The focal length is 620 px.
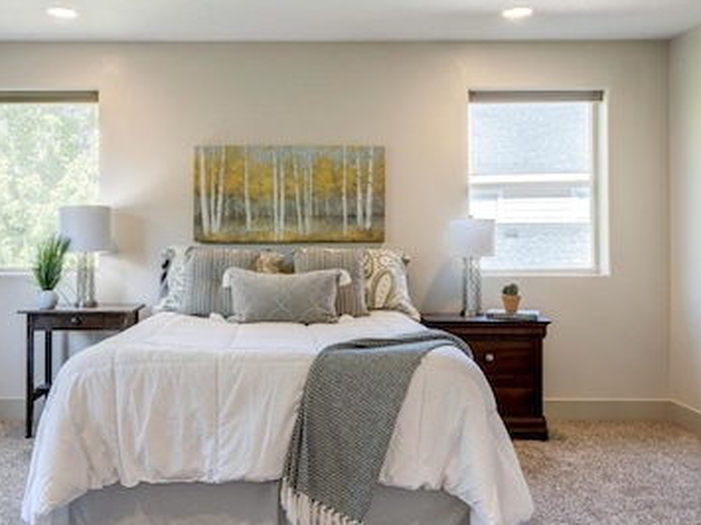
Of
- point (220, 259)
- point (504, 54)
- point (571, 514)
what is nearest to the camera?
point (571, 514)

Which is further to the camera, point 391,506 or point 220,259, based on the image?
point 220,259

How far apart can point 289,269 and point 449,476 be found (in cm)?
185

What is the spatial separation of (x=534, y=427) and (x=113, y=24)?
134 inches

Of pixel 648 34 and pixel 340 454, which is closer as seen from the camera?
pixel 340 454

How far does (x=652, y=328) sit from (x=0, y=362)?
4.21m

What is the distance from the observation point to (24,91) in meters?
3.86

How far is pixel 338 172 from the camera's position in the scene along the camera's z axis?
402 centimetres

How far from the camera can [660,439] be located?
3.88m

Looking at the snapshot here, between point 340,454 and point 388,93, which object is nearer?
point 340,454

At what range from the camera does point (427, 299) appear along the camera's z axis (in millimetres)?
4146

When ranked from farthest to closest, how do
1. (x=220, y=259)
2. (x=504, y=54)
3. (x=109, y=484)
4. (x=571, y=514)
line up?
(x=504, y=54) → (x=220, y=259) → (x=571, y=514) → (x=109, y=484)

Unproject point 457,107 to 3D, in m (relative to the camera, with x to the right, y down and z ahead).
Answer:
(0.67, -1.01, 4.14)

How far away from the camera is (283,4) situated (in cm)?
333

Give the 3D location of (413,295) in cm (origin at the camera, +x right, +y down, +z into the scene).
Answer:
(39, 21, 414)

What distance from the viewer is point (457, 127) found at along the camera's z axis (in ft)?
13.6

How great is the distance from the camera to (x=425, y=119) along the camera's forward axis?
412 cm

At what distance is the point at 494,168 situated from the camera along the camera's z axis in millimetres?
4287

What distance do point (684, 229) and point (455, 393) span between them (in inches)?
108

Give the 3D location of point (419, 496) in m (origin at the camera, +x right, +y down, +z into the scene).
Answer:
(0.22, 0.80, 2.20)

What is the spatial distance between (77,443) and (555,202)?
3.41 metres

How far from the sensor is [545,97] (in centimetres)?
426

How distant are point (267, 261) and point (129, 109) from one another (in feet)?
4.65
